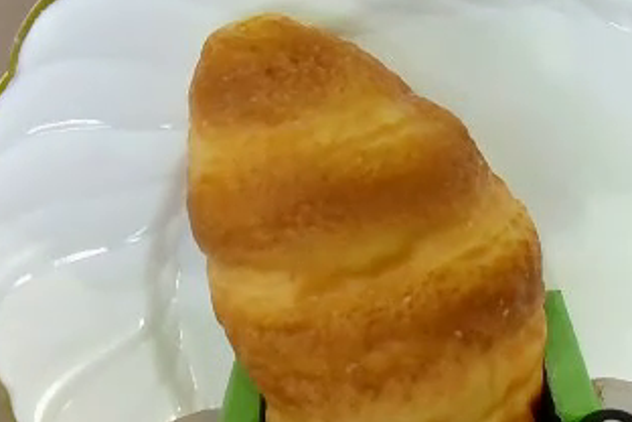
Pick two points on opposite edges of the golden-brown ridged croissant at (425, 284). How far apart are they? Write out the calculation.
Actual size ~ 5.3 cm
Edges: (240, 357), (538, 240)
Size in pixels = sqrt((538 - 240)**2 + (357 - 240)**2) = 320 px
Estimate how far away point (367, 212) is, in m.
0.109
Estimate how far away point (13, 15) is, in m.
0.140
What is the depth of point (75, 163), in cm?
13.6
